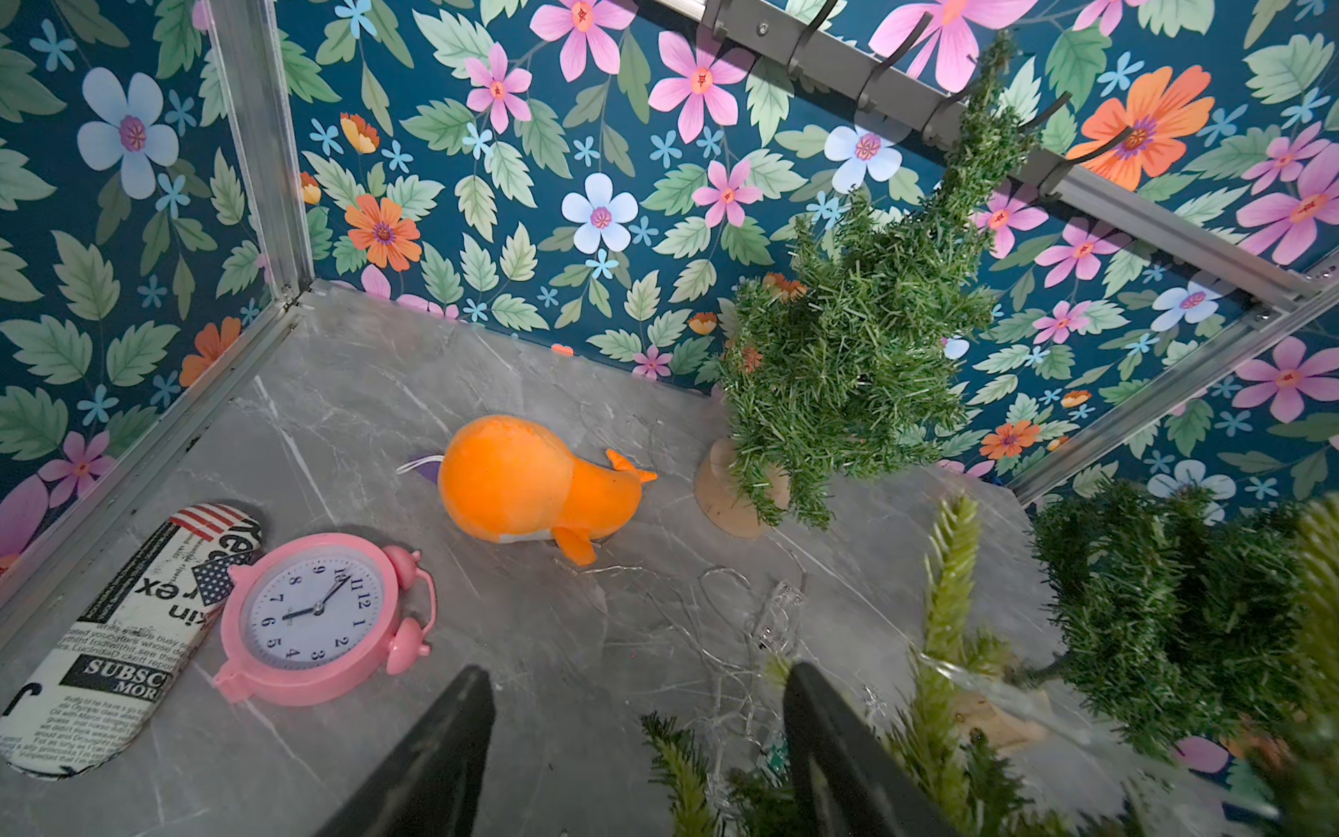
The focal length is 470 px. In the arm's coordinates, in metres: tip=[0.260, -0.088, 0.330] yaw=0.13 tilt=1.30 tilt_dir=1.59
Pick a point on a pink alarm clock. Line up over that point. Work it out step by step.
Pink alarm clock: at (319, 616)
Spot straight below the gripper: below the image
Gap right in the image ≈ -0.141 m
Gap up in the image ≈ 0.117 m
Image right, in the arm's axes = (cos(yaw), sin(yaw)) = (cos(0.13), sin(0.13)) = (0.992, 0.130)
Image up, in the arm's axes = (-sin(yaw), cos(yaw)) = (-0.130, 0.992)
Move = gap right * image right + gap up * image up = -0.141 * (0.992, 0.130) + 0.117 * (-0.130, 0.992) = (-0.155, 0.098) m
New position = tip + move = (0.260, -0.088) + (-0.155, 0.098) = (0.105, 0.010) m
Length of the move = sqrt((-0.155)^2 + 0.098^2) = 0.183 m
Lined up already (within 0.02 m)? 0.183 >= 0.02, so no
